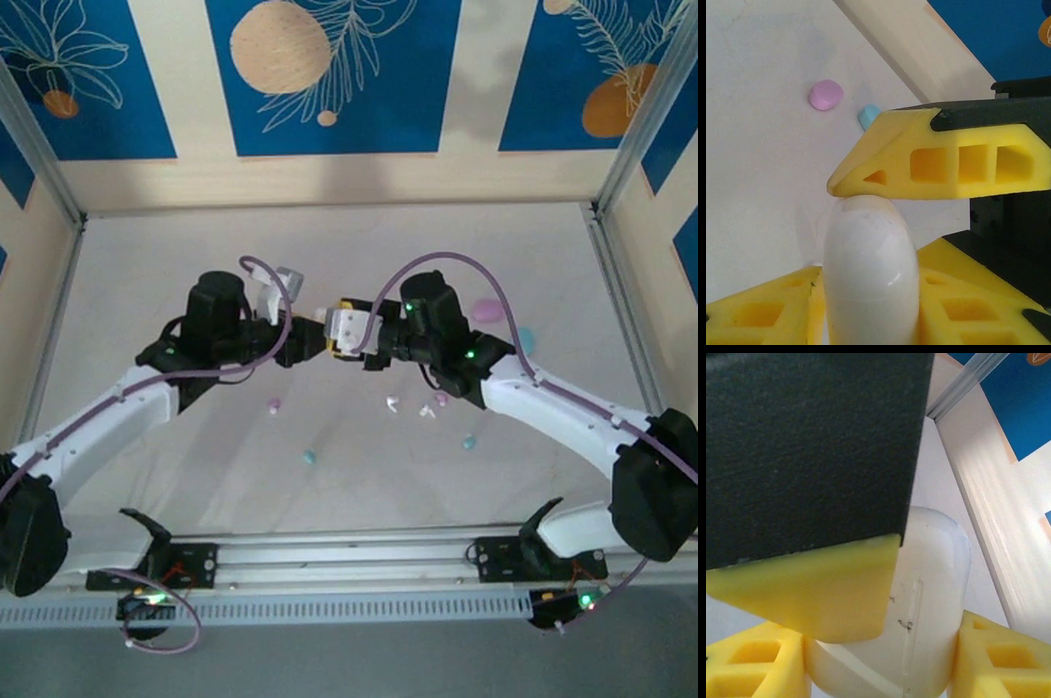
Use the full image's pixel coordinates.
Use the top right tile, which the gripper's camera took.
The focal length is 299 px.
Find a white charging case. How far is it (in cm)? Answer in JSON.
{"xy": [866, 231], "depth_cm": 6.3}
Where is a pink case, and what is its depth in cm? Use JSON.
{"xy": [826, 95], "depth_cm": 44.8}
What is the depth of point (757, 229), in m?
0.313
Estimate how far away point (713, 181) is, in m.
0.312
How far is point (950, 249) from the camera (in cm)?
12.9
